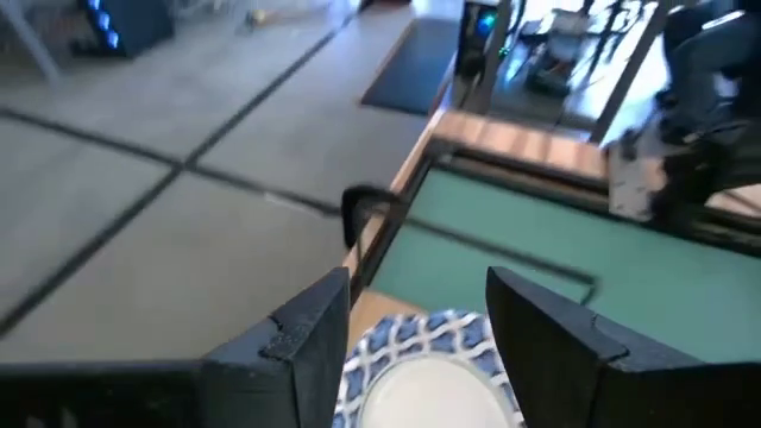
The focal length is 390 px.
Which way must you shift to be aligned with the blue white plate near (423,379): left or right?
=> Looks like right.
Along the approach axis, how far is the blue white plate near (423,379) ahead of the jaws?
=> That'd be 6.4 in.
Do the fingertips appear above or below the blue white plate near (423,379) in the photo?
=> The fingertips appear above the blue white plate near (423,379) in the photo.
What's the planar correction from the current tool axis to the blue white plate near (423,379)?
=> Go 0.9 in to the right and 7.3 in down.
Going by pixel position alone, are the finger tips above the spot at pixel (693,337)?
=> Yes.
